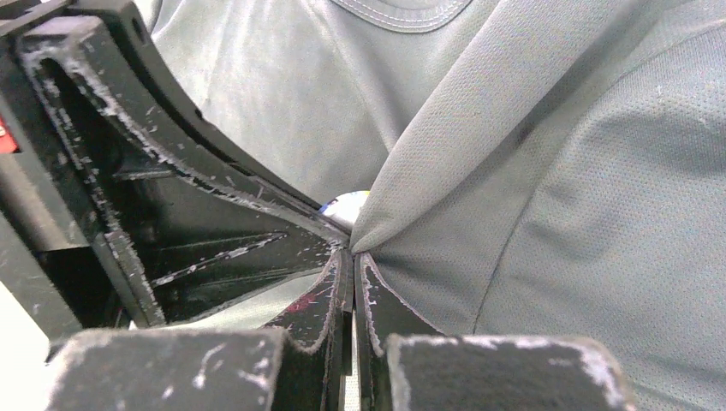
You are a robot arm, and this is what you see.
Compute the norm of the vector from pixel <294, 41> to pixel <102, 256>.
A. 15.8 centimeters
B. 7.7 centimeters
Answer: A
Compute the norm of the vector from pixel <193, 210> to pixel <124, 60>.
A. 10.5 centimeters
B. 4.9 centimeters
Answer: B
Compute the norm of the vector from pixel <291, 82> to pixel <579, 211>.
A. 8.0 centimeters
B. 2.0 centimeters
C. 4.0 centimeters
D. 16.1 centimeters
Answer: D
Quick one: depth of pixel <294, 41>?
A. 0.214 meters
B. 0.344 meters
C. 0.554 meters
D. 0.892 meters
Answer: A
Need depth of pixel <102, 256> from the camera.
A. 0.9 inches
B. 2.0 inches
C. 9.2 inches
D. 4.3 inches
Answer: D
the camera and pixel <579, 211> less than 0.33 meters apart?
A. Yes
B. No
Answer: A
